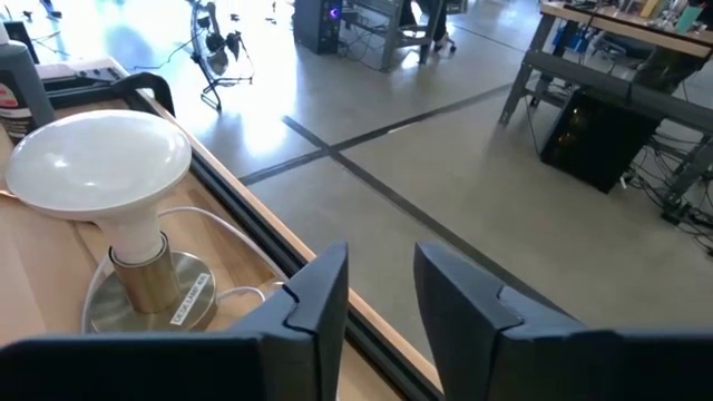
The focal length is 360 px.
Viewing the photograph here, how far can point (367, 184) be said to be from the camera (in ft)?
6.258

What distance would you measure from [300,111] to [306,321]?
8.121ft

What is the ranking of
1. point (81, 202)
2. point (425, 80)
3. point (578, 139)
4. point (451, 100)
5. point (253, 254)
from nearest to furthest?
point (81, 202), point (253, 254), point (578, 139), point (451, 100), point (425, 80)

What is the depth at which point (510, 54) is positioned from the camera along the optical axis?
4.145 meters

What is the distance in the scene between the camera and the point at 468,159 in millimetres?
2257

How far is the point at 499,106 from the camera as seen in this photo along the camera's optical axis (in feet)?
9.779

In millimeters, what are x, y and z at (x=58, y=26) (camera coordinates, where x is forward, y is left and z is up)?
(3046, 2509, 1458)

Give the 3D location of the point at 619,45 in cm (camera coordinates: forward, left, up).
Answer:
(307.6, -228.0, 131.2)

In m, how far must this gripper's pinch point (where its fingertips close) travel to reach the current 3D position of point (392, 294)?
1.328

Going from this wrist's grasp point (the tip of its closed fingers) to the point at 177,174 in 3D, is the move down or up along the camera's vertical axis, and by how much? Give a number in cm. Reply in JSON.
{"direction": "up", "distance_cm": 3.3}

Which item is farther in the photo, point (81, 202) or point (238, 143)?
point (238, 143)

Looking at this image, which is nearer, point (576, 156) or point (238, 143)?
point (238, 143)

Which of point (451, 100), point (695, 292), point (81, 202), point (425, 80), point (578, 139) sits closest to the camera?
point (81, 202)

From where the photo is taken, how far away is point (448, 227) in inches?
68.52

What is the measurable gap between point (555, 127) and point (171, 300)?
2.472m

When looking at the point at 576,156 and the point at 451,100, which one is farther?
the point at 451,100

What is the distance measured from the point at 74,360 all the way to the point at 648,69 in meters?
2.720

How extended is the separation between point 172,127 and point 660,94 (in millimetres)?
2516

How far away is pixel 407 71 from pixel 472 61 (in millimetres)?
941

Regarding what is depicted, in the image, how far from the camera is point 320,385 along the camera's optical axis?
0.204 ft

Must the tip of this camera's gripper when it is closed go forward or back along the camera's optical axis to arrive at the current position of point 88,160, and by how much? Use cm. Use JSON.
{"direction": "forward", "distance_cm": 9.2}

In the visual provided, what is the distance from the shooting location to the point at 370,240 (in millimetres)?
1594

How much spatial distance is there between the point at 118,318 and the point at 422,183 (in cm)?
180.3

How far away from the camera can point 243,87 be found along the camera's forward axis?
2608mm

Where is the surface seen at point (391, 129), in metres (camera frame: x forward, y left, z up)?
(2.415, -0.248, 0.454)

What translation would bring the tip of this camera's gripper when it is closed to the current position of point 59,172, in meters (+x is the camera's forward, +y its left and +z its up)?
(0.084, 0.169, 0.032)

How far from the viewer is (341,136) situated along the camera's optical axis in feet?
7.408
